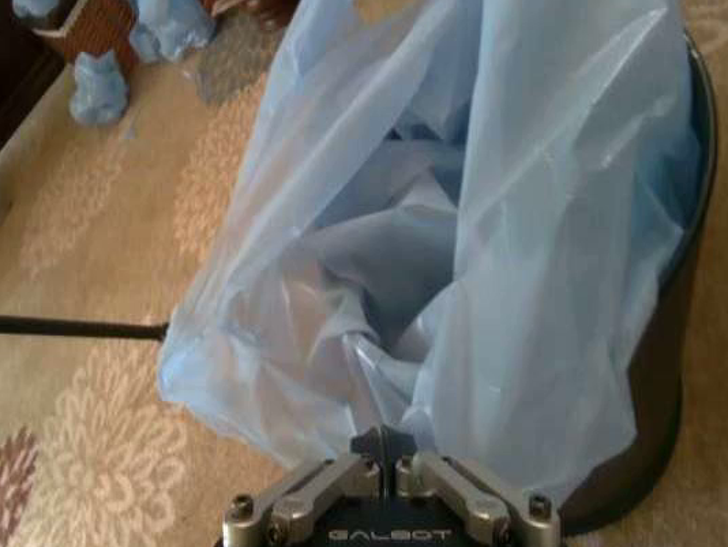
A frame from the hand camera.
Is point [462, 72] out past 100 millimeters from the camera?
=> yes
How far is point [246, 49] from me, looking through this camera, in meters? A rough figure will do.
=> 1.02
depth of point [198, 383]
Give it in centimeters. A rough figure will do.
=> 25
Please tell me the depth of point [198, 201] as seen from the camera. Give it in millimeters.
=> 870
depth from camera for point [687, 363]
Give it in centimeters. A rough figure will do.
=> 39
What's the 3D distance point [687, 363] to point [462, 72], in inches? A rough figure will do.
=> 12
